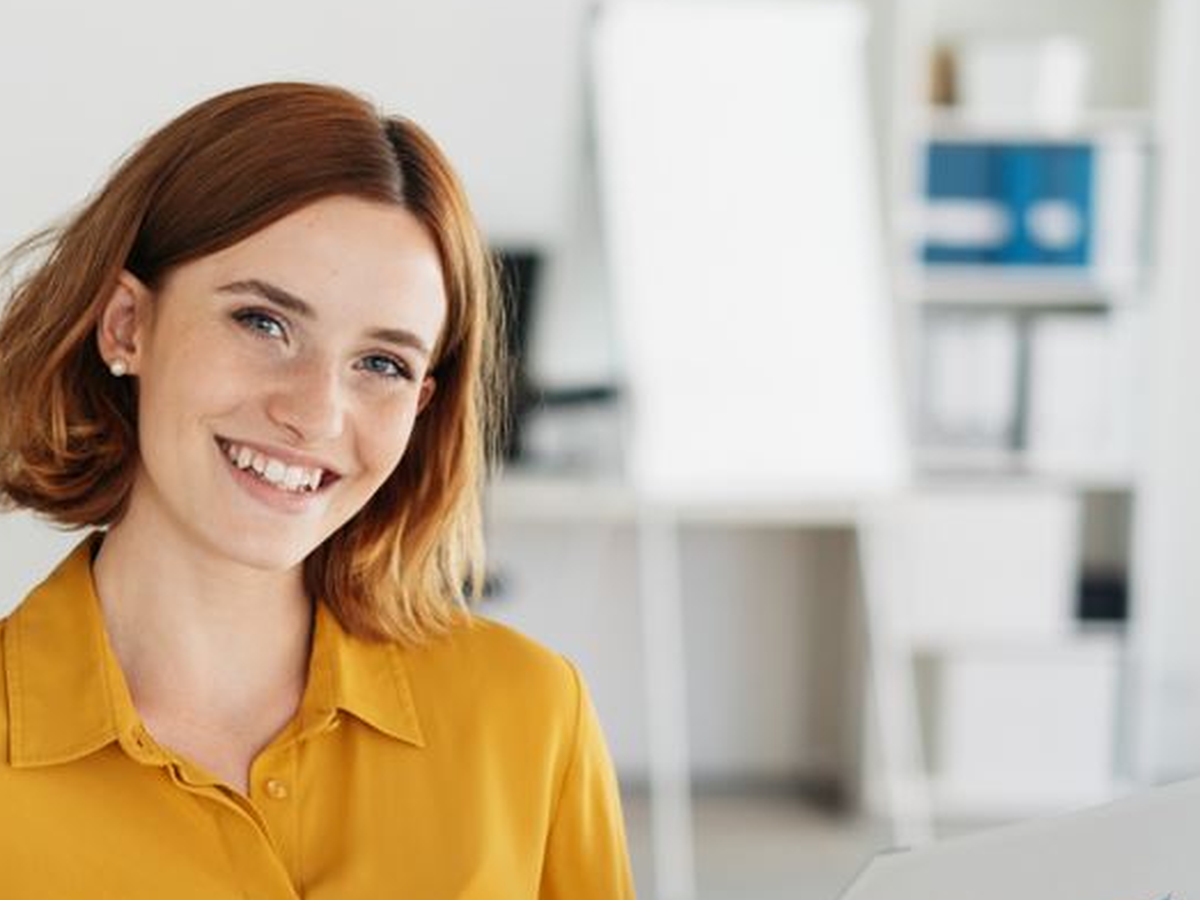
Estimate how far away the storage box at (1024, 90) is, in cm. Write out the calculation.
Opposite edges: (958, 83), (1090, 83)
True size: about 30.8 cm
Size in the image = 1090 - 958 = 132 px
Focal length: about 2790 px
Distance from the camera = focal length * true size / size in the image = 2790 * 30.8 / 132 = 651.0 cm
